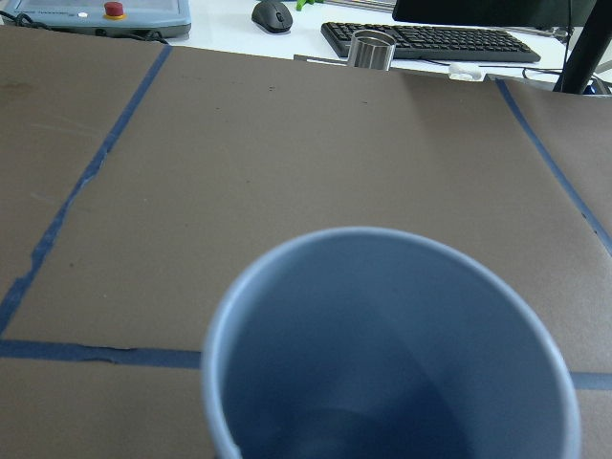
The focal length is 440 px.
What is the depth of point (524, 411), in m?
0.125
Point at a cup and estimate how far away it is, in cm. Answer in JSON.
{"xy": [445, 384], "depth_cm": 15.6}
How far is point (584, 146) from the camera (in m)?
0.459
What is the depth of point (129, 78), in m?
0.442
